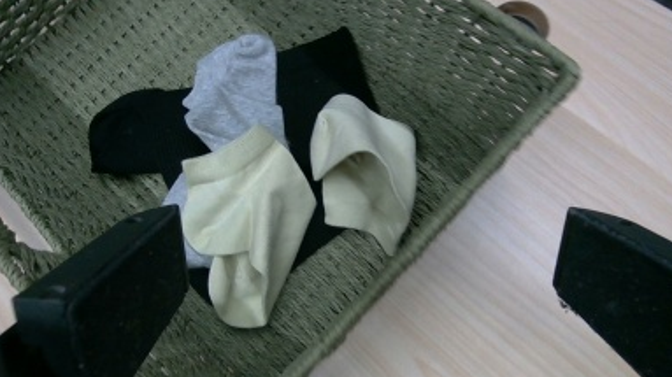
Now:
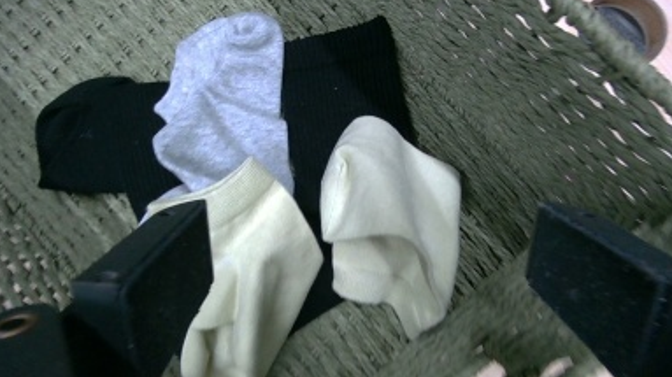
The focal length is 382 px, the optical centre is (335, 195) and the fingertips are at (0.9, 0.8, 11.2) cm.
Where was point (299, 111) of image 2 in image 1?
[290, 99]
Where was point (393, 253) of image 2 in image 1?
[369, 188]
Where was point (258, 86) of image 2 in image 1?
[259, 84]
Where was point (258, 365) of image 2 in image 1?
[269, 290]
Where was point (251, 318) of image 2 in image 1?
[262, 245]
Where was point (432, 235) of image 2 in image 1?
[394, 166]
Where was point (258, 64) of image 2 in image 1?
[258, 66]
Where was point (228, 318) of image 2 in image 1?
[244, 247]
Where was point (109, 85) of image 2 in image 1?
[145, 94]
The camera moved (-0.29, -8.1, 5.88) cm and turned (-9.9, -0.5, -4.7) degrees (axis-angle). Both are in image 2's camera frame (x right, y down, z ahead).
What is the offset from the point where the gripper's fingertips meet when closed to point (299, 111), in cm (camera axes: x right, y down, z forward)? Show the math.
Same point in image 1: (290, 99)
Lens distortion: small
With the camera's turn undone = (290, 99) rotated by (9.9, 0.5, 4.7) degrees = (302, 22)
Shift in y = 22 - 111 = -89 px
Pixels from centre = 22 - 195 = -173 px
Depth = (focal length * move down - pixels from centre * move ahead) / shift = (382 * (-8.1) - (-173) * 5.88) / (-89) = (-3094.2 - (-1017.24)) / (-89) = -2076.96 / (-89) = 23.3 cm
Right of the camera = (x - centre x) * depth / focal length = (299 - 335) * 23.3 / 382 = -2.2 cm
Down from the camera = (y - centre y) * depth / focal length = (111 - 195) * 23.3 / 382 = -5.1 cm
From the fingertips = (right, down, depth) - fingertips = (-2.2, -5.1, 23.3) - (0.9, 0.8, 11.2) = (-3.1, -5.9, 12.1) cm
Would closing now pinch that exact spot? no
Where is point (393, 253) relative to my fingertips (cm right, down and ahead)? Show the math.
Same point in image 1: (369, 188)
Lens distortion: small
With the camera's turn undone = (369, 188) rotated by (9.9, 0.5, 4.7) degrees = (376, 124)
Shift in y = 124 - 253 = -129 px
Pixels from centre = 124 - 195 = -71 px
Depth = (focal length * move down - pixels from centre * move ahead) / shift = (382 * (-8.1) - (-71) * 5.88) / (-129) = (-3094.2 - (-417.48)) / (-129) = -2676.72 / (-129) = 20.7 cm
Right of the camera = (x - centre x) * depth / focal length = (393 - 335) * 20.7 / 382 = 3.1 cm
Down from the camera = (y - centre y) * depth / focal length = (253 - 195) * 20.7 / 382 = 3.1 cm
From the fingertips = (right, down, depth) - fingertips = (3.1, 3.1, 20.7) - (0.9, 0.8, 11.2) = (2.2, 2.3, 9.5) cm
Would closing now pinch that exact spot? no
